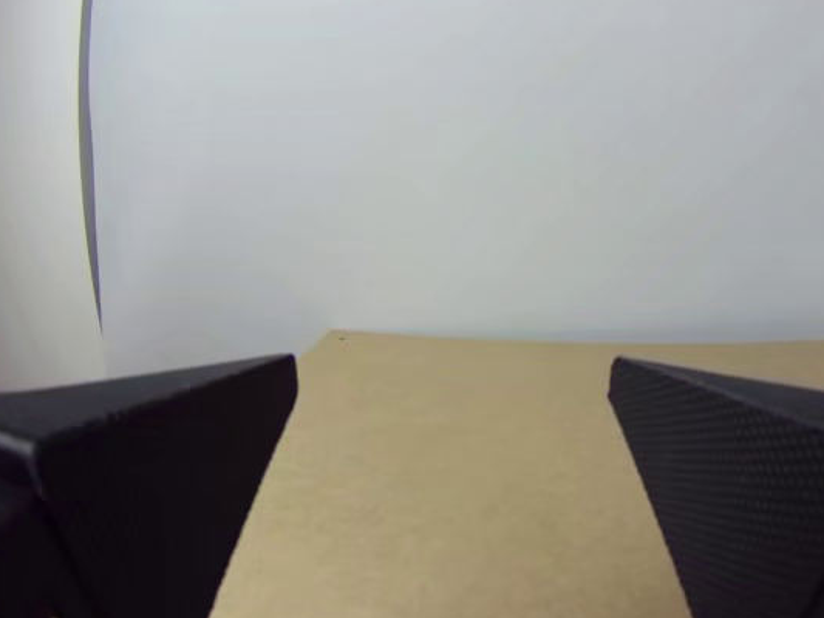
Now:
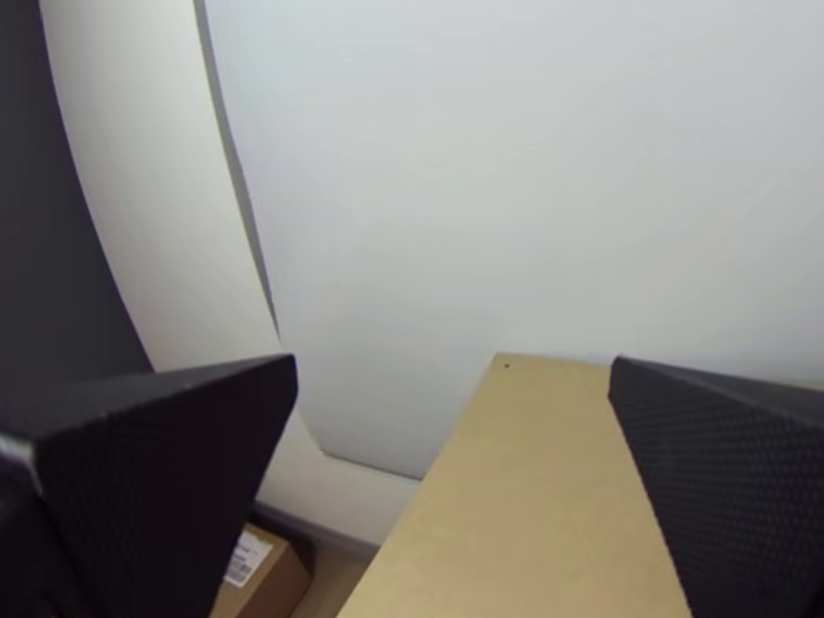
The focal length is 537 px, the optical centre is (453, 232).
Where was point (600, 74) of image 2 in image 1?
[443, 4]
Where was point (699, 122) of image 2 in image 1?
[544, 45]
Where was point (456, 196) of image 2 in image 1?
[289, 142]
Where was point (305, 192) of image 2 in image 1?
[140, 152]
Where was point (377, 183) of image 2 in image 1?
[212, 134]
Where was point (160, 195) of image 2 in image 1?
[5, 174]
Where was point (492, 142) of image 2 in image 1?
[330, 79]
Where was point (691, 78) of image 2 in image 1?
[534, 2]
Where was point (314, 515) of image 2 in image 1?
hidden
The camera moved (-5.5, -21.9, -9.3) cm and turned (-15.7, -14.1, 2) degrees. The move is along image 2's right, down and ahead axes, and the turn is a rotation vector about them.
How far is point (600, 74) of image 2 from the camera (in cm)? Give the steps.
Same point in image 1: (443, 4)
Lens distortion: too large to triangulate
Estimated depth ≈ 53.7 cm
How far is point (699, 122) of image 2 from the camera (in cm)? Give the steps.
Same point in image 1: (544, 45)
Lens distortion: too large to triangulate
Estimated depth ≈ 51.6 cm
